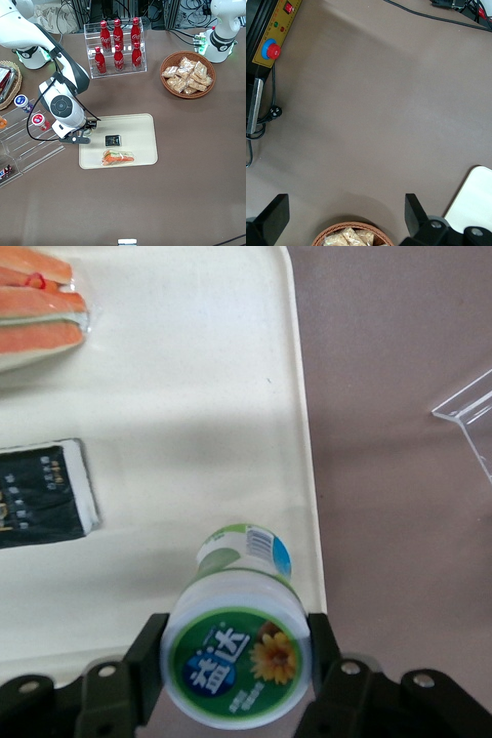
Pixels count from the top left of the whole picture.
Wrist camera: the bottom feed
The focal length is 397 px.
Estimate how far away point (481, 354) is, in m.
0.225
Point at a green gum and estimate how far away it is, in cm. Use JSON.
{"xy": [235, 641], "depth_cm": 13.3}
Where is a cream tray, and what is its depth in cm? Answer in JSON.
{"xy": [191, 370], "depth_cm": 22.1}
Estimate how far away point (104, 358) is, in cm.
21.8
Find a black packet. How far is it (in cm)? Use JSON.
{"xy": [14, 495], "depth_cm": 20.7}
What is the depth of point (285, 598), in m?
0.137
